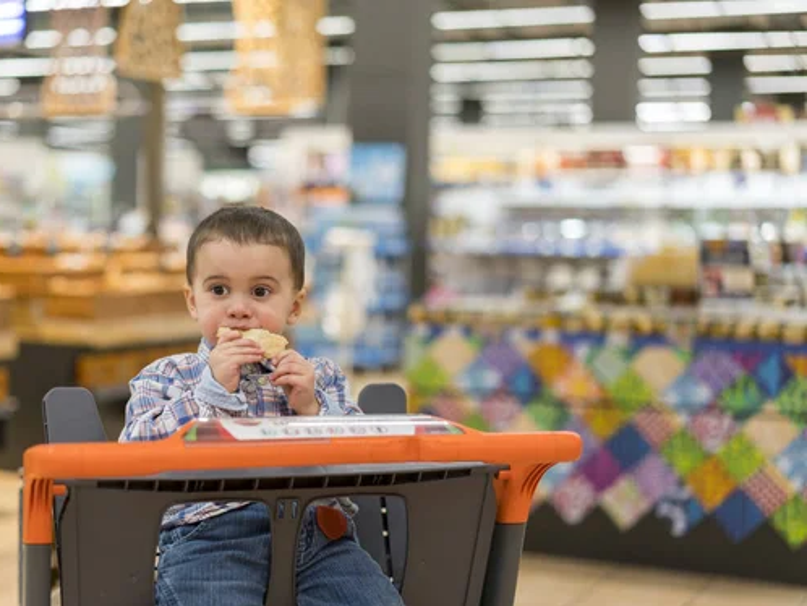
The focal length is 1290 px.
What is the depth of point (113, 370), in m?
6.902
